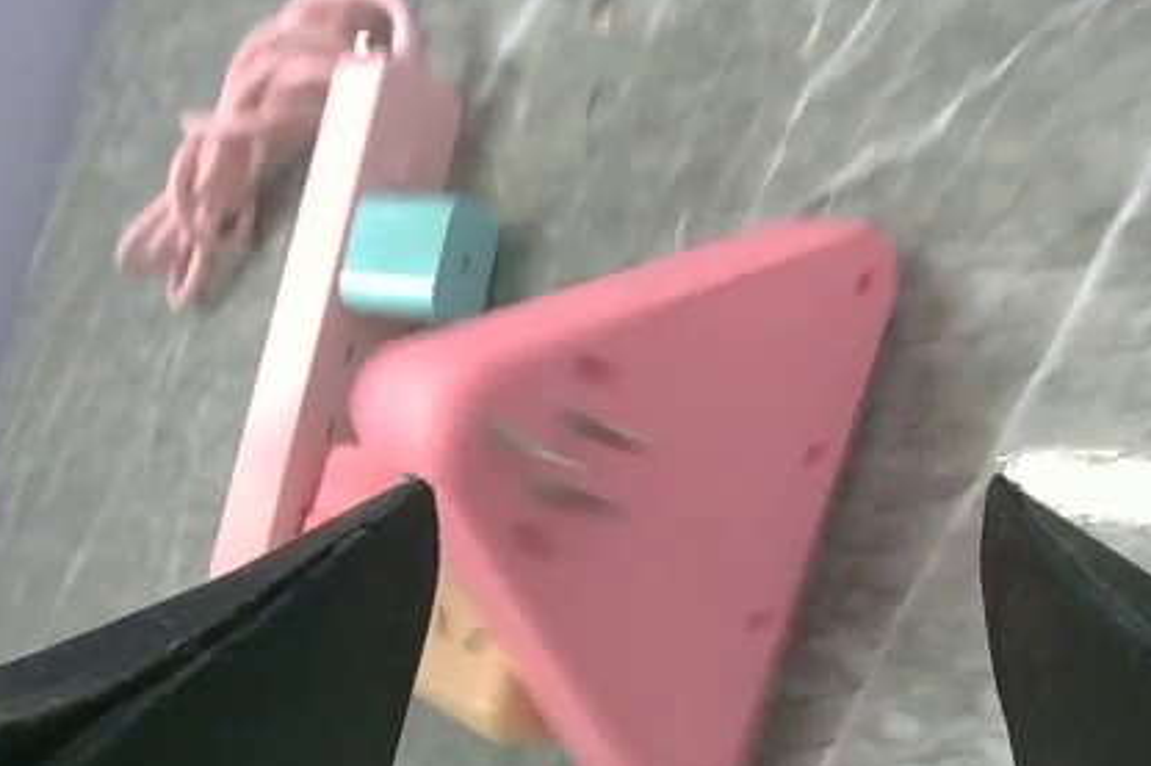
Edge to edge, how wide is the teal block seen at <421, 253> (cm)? Looks like 5 centimeters.
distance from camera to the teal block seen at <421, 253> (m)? Roughly 0.36 meters.
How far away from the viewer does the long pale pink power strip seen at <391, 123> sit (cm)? I'd say 39 centimeters.
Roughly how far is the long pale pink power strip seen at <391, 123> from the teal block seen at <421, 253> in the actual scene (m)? Approximately 0.06 meters.
